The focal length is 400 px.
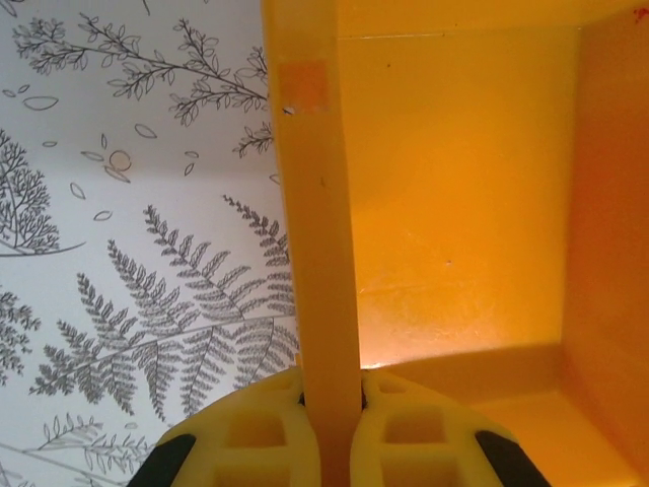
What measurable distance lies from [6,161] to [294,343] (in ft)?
0.412

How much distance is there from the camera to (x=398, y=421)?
0.070 m

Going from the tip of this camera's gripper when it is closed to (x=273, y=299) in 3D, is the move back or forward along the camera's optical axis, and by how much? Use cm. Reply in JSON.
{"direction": "forward", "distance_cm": 6.5}

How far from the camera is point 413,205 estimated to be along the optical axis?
14.7 cm

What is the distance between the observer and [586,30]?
0.454 ft

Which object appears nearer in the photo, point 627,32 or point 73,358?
point 627,32

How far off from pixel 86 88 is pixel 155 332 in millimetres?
93

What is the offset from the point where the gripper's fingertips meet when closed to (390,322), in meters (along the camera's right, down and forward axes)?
(0.023, -0.003, 0.064)

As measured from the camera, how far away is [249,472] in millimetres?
58

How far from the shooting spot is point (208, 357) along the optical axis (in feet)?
0.528

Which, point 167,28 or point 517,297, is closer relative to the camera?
point 167,28

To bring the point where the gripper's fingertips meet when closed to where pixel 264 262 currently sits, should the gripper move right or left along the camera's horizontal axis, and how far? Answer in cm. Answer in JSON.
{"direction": "left", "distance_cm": 2.7}

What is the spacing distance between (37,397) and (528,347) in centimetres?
20.4

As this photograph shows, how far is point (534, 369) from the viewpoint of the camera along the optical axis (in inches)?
6.65

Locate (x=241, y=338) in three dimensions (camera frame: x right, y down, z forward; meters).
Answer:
(-0.035, 0.038, 0.160)

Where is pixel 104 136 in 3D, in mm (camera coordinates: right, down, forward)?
(-81, -39, 141)

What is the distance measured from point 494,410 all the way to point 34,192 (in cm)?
20.1

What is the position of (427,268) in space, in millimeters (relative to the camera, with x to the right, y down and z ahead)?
(39, 9, 154)

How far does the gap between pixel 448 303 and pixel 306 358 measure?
10.2 centimetres

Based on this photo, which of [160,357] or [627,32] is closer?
[627,32]

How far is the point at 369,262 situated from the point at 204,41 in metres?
0.099

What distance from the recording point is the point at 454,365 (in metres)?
0.165

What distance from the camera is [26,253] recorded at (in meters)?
0.147

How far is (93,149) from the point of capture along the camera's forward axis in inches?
5.59

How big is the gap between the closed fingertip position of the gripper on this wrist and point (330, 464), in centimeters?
2.1
